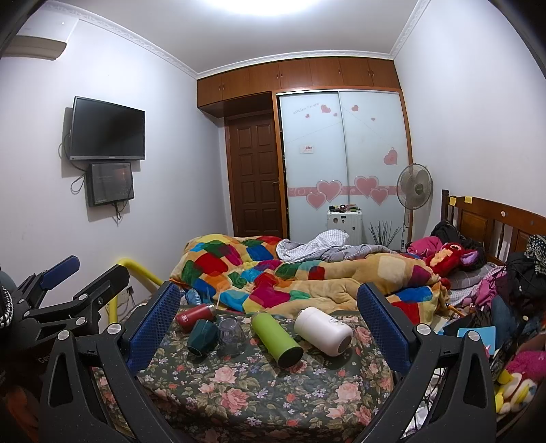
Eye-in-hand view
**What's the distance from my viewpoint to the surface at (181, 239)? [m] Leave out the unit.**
2.111

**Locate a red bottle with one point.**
(195, 314)

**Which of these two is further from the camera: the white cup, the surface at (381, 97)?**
surface at (381, 97)

